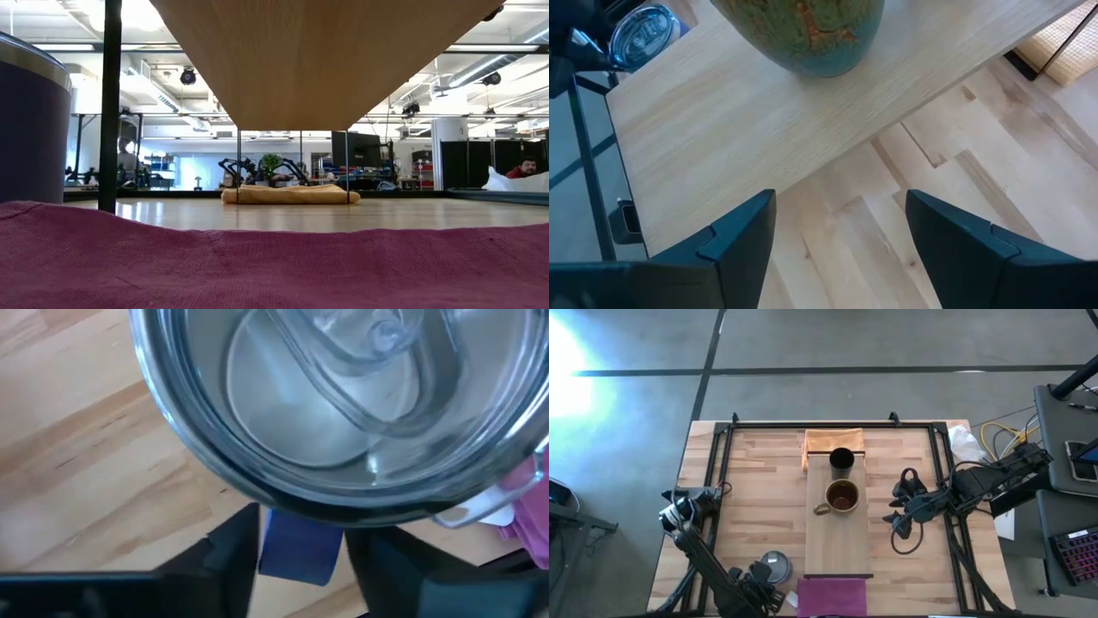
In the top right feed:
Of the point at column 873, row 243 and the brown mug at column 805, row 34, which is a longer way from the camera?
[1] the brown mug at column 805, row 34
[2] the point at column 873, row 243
2
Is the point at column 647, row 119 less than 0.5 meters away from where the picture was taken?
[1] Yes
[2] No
1
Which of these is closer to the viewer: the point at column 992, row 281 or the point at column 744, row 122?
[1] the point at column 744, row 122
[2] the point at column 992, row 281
2
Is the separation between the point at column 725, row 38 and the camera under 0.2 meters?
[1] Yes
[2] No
2
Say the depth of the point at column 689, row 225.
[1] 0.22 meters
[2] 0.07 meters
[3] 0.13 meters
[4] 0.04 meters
1
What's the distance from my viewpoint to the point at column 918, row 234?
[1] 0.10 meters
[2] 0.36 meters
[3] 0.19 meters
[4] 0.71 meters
1
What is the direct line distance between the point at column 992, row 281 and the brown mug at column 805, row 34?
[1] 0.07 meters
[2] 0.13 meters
2
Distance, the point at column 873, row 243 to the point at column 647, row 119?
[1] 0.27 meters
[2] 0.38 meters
1
